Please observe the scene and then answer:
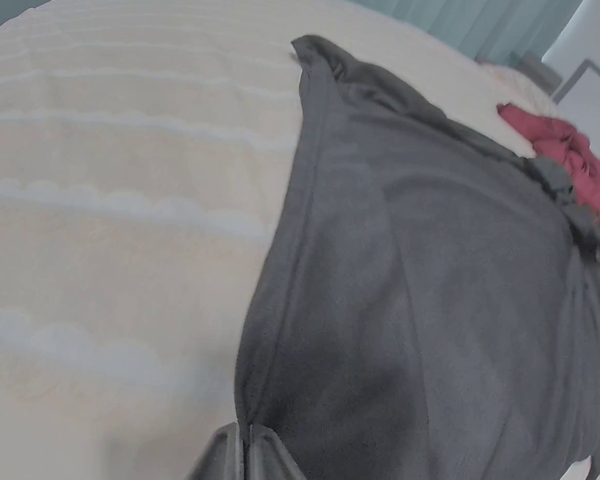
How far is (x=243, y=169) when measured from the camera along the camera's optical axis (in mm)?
161

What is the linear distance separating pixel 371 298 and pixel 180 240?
100mm

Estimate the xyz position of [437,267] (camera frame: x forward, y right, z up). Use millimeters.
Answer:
(166, 87, -15)

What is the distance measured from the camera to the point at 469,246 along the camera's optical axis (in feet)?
0.627

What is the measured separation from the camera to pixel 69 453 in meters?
0.055

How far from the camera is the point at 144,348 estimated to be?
8.9 centimetres

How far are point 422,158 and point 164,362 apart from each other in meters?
0.246

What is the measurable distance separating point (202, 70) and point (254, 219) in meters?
0.181

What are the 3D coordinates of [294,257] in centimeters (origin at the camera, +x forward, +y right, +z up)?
(13.4, -0.2, -0.9)

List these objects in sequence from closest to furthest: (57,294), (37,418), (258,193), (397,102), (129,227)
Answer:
(37,418), (57,294), (129,227), (258,193), (397,102)

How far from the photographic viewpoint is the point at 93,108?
0.159 meters

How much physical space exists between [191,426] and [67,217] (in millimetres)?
120

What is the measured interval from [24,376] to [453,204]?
11.35 inches

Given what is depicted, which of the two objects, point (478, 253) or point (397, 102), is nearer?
point (478, 253)

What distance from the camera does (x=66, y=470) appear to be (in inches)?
2.01

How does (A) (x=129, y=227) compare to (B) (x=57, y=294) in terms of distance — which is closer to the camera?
(B) (x=57, y=294)

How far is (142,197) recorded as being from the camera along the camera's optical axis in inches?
5.03

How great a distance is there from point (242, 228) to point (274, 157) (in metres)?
0.062

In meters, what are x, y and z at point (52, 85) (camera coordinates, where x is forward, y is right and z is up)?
(0.166, -0.209, 0.154)

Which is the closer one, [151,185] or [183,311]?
[183,311]

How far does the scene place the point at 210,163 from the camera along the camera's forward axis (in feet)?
0.511

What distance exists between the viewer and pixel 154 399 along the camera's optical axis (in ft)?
0.262

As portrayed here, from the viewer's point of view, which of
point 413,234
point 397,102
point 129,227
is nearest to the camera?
point 129,227
